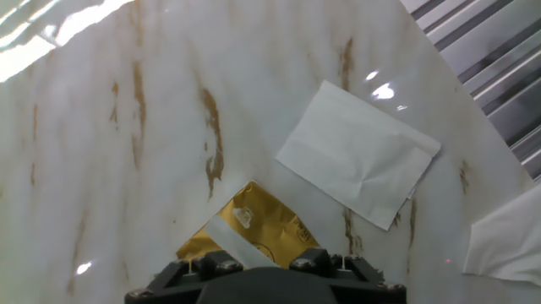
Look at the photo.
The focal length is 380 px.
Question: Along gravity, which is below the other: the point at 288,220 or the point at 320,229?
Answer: The point at 320,229.

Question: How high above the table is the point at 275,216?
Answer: Approximately 3.8 centimetres.

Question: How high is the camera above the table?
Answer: Approximately 38.1 centimetres.

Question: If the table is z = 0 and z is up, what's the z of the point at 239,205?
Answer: Approximately 5.1 centimetres.

